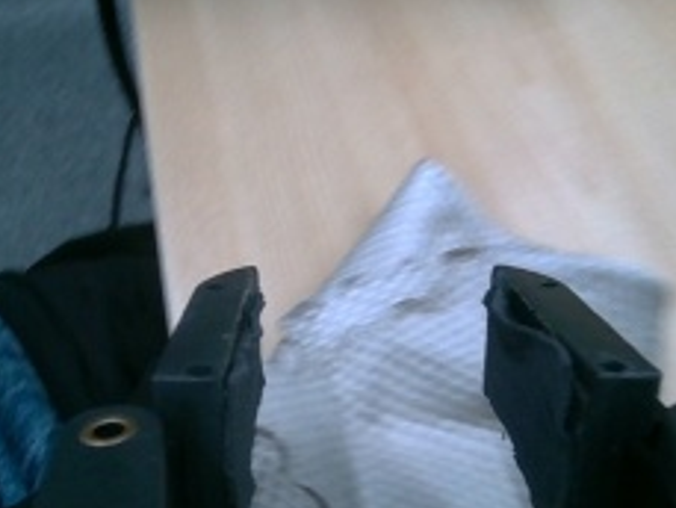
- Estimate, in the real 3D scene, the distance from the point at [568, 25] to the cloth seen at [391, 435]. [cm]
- 16.4 cm
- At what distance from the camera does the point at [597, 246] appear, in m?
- 0.177 m
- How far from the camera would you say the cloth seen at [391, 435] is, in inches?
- 5.8 in
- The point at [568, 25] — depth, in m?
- 0.230 m
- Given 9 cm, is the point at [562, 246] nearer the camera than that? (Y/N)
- N
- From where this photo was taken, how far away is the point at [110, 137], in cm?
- 113.9 cm
